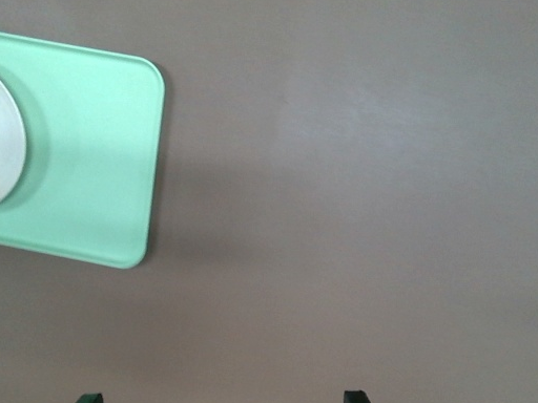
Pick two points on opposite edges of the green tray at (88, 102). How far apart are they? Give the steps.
Actual size ≈ 27.2 cm
Edge pixels: (9, 245), (46, 41)
Size in pixels = √((46 - 9)² + (245 - 41)²) = 207 px
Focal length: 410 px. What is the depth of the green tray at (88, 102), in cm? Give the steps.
Distance = focal length · actual size / size in pixels = 410 · 27.2 / 207 = 53.9 cm
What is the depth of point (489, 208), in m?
0.496
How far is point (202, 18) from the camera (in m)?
0.472
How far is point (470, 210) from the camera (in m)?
0.499
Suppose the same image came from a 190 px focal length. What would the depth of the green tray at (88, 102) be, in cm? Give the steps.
Distance = focal length · actual size / size in pixels = 190 · 27.2 / 207 = 25.0 cm
